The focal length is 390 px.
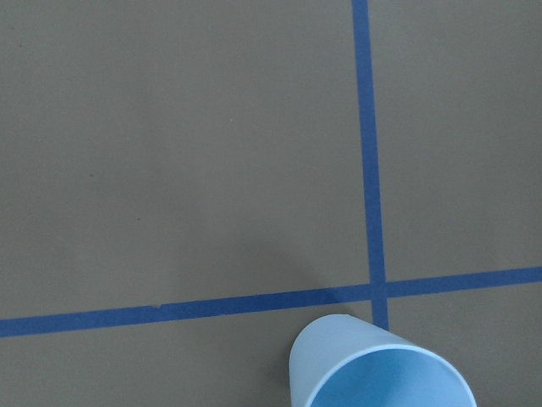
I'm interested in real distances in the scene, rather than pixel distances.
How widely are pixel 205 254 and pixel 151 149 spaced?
0.223ft

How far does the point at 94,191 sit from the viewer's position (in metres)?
0.224

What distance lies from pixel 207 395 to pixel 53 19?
9.18 inches

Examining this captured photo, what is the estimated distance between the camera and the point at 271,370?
0.237 meters

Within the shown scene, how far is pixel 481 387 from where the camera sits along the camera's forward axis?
0.252 m

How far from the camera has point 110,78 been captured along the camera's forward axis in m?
0.224

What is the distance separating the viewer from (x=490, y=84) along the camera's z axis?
25.1 cm

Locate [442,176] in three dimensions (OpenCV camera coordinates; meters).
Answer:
(0.107, -0.017, 0.248)

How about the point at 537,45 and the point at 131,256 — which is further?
the point at 537,45

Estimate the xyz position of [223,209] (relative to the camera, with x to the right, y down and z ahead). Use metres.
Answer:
(-0.028, 0.004, 0.232)

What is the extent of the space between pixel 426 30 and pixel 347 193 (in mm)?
114

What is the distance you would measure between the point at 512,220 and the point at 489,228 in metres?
0.017

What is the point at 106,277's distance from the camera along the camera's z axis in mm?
225

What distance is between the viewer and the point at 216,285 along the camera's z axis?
0.763 ft

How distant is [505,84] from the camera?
25.2 centimetres

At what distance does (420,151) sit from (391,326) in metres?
0.111

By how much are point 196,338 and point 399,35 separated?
0.726ft

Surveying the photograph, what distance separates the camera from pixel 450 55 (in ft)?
0.813

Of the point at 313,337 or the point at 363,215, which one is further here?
the point at 363,215

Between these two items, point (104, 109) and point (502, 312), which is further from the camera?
point (502, 312)

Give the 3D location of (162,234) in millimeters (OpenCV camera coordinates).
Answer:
(-63, 18, 229)
